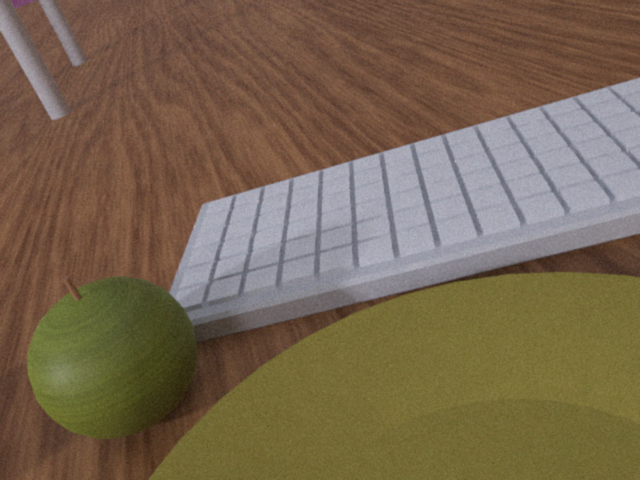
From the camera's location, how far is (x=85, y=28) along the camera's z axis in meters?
1.648

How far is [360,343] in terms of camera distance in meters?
0.246

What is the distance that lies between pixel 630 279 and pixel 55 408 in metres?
0.216

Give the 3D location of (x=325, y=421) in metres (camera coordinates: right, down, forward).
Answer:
(0.002, 0.065, 0.226)

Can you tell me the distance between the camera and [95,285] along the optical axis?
256 millimetres

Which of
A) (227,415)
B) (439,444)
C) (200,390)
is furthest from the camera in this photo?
(200,390)

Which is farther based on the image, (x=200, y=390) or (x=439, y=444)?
(x=200, y=390)

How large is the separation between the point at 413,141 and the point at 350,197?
0.315 feet

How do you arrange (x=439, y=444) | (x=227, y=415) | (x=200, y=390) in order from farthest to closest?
(x=200, y=390), (x=227, y=415), (x=439, y=444)

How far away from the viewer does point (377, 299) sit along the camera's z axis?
290 millimetres

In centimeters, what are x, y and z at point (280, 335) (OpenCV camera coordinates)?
(-1.8, 4.4, 29.1)

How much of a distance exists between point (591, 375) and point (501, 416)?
0.032m

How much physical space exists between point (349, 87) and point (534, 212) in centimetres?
31.3

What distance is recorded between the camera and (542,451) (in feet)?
0.636

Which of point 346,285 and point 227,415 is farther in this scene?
point 346,285

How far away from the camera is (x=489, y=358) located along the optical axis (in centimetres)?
22.6

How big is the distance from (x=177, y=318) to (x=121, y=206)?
0.263 m

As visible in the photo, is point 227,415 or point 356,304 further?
point 356,304

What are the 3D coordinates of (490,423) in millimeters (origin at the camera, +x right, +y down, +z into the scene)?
(56, 61, 209)

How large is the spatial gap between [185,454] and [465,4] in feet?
1.907

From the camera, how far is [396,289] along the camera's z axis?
286mm

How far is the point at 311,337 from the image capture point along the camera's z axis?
254 millimetres

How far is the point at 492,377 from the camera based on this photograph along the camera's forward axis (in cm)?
22.1
